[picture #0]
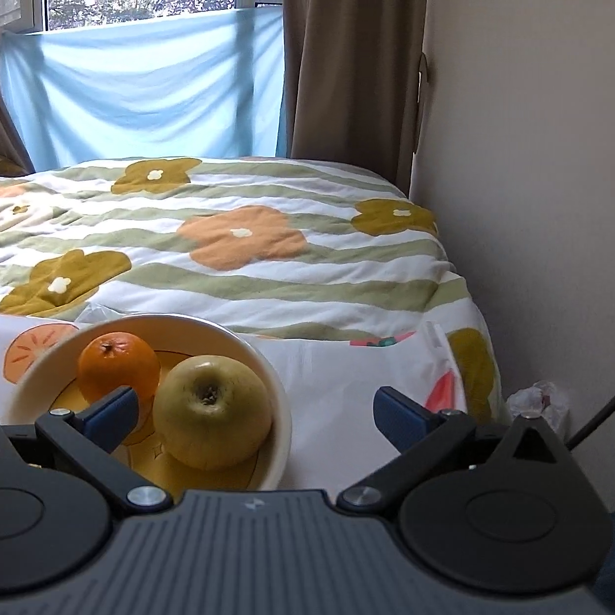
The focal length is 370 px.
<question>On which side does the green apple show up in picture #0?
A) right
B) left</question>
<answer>B)</answer>
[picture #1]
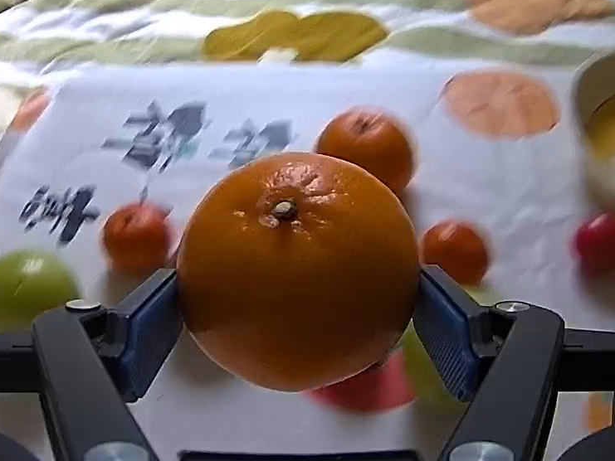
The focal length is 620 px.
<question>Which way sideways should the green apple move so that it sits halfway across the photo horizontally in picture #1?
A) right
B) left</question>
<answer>A)</answer>
